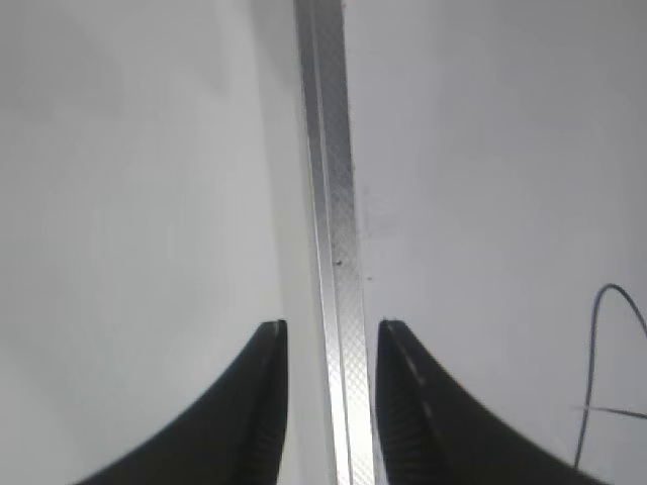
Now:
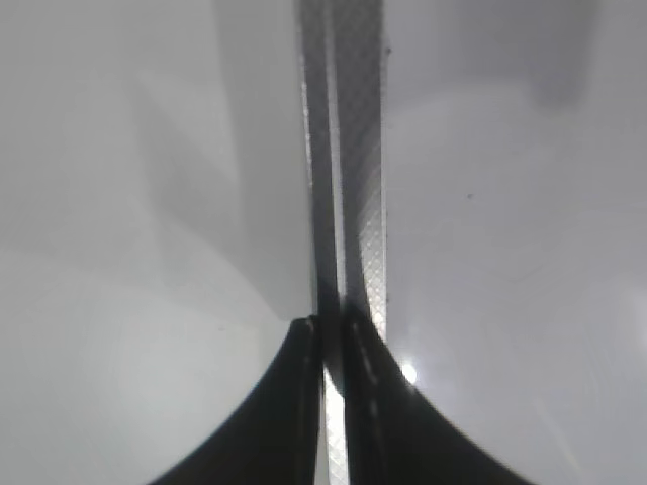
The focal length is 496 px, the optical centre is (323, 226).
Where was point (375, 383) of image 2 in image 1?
on the gripper
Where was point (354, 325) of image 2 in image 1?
on the gripper
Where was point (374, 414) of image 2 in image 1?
on the gripper
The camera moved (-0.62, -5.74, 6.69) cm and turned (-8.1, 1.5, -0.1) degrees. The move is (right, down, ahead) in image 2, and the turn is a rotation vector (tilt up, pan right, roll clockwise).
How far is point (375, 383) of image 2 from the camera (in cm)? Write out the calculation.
Same point in image 1: it moves with the camera, so can't triangulate
Depth ≈ 8.8 cm
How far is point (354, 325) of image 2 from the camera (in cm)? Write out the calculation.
Same point in image 1: it moves with the camera, so can't triangulate
Depth ≈ 11.1 cm
